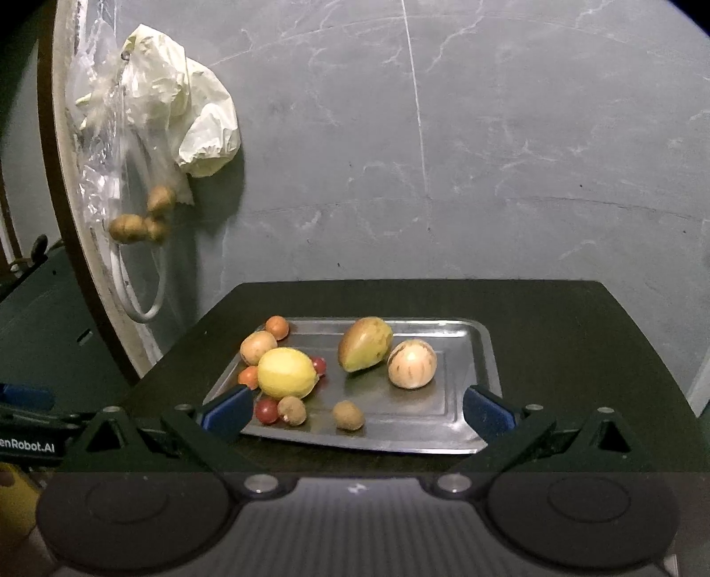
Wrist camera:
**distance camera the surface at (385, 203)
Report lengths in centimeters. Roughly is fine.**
Somewhere near 50 centimeters.

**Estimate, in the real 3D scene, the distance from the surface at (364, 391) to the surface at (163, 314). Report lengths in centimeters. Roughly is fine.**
Approximately 62 centimeters.

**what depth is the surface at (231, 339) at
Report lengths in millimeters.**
454 millimeters.

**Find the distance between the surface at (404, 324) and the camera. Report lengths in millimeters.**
413 millimeters, roughly.

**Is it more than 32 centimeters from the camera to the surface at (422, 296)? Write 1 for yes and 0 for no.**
1

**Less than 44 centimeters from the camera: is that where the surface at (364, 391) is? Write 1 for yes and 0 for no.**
1

